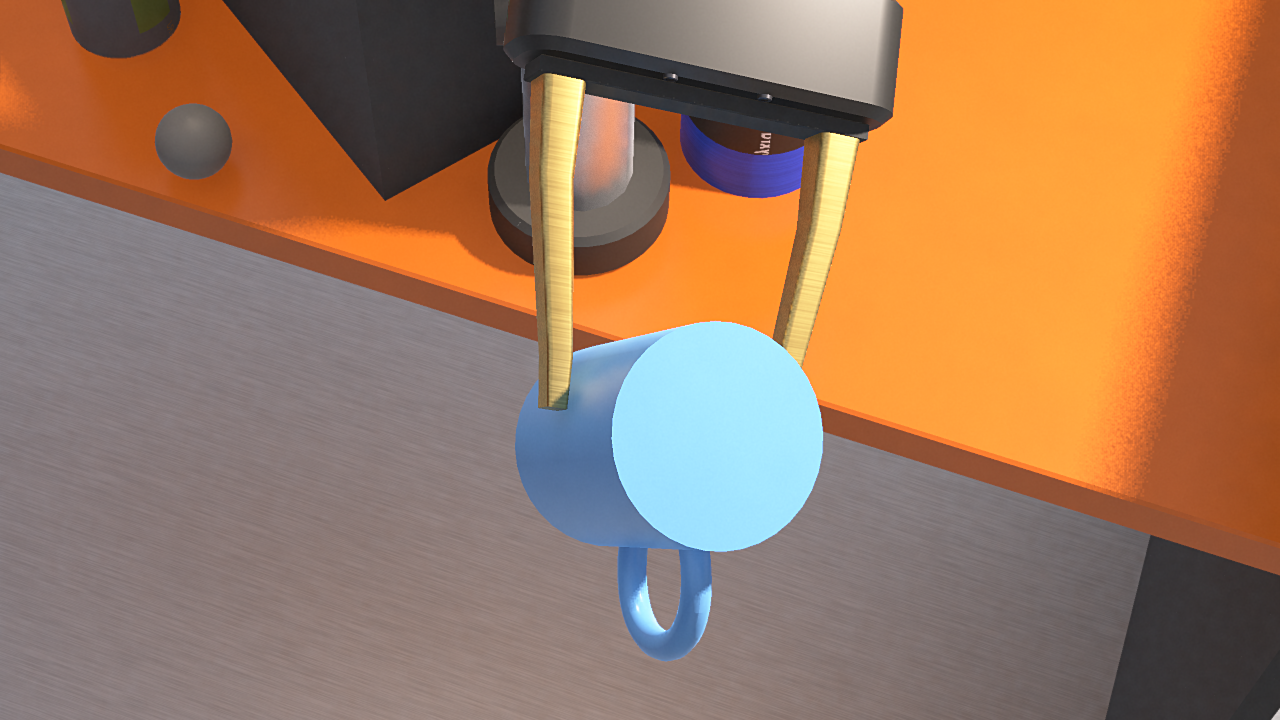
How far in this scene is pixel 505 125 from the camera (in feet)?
3.781

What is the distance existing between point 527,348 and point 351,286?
0.196 m

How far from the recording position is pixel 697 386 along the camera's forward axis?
607 mm

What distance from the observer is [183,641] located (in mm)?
1824

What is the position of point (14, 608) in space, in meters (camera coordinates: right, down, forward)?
(-0.578, 0.230, 1.838)

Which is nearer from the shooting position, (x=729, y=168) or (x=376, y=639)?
(x=729, y=168)

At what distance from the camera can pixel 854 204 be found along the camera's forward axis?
3.736ft

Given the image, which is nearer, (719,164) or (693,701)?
(719,164)

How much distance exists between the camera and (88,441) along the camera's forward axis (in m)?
1.934

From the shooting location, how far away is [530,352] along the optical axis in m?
1.999

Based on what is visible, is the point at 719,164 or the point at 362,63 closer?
the point at 362,63

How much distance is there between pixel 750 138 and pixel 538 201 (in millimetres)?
470

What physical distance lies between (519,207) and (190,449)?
3.069ft

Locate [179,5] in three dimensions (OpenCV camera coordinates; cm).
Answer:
(-27.7, -21.3, 119.6)

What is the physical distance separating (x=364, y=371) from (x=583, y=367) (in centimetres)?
135.8

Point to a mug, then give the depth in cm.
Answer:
(674, 459), 60.3 cm

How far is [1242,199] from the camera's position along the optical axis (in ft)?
3.762

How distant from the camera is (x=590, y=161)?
1053 millimetres
